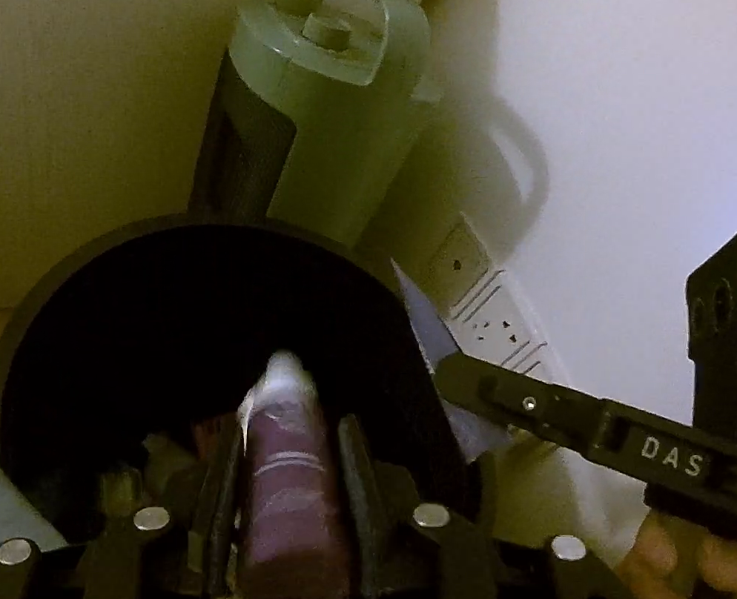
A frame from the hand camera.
Q1. Find the depth of the black bin @ (27, 345). Report lengths in cm.
A1. 16.8 cm

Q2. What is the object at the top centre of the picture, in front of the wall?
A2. a green jug with a handle

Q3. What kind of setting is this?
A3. an indoor corner by pale walls

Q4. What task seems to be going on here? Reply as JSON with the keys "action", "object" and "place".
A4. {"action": "holding over or moving into or out of", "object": "purple bottle-like item with a white tip", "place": "black bin"}

